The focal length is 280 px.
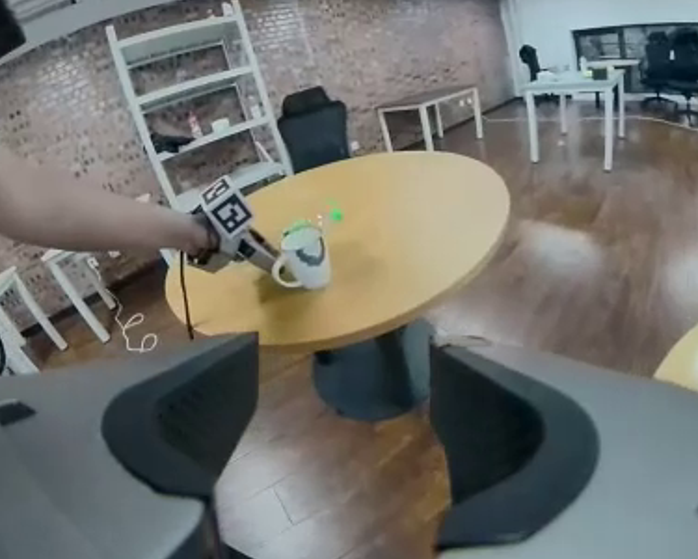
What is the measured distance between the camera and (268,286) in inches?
21.37

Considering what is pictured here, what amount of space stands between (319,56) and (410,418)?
123.63 inches

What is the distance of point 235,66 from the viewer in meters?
1.954

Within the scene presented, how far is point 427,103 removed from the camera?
237.8 cm

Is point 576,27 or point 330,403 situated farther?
point 576,27

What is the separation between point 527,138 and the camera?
8.833 feet

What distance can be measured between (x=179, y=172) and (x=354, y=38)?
2427mm

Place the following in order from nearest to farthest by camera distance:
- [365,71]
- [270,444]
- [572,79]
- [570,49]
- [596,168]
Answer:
[270,444], [572,79], [596,168], [365,71], [570,49]

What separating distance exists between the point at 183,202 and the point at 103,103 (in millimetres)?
1150

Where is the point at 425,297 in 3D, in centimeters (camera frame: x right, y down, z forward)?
(11.1, 2.8, 41.2)

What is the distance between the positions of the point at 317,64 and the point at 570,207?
2.694 m

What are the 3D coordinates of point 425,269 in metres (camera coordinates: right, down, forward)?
(0.125, -0.014, 0.460)

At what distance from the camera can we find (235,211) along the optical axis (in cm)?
42.6

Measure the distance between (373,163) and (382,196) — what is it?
0.354m

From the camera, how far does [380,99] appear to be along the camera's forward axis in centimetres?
293.0

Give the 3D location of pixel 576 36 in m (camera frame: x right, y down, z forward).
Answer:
(4.038, -3.800, 2.818)

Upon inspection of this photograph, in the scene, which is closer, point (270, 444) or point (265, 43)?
point (270, 444)

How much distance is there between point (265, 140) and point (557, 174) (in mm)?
2692

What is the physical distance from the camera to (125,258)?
7.159 feet

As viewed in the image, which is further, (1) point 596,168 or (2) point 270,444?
(1) point 596,168

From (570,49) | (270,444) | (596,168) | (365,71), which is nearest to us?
(270,444)

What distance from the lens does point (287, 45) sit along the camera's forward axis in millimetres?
2108

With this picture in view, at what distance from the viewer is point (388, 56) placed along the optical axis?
2.718 metres
